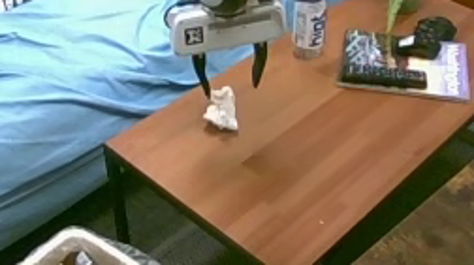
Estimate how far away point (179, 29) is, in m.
1.217
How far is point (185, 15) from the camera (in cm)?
121.1
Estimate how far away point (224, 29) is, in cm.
124.3
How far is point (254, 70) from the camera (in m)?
1.311
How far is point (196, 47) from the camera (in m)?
1.243
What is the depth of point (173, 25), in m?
1.216
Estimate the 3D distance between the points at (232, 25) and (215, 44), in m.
0.042
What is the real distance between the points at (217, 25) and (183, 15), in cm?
6.2
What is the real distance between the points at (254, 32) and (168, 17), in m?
0.150
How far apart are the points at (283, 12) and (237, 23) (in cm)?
7.8
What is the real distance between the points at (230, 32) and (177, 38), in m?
0.090
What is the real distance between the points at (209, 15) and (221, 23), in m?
0.027
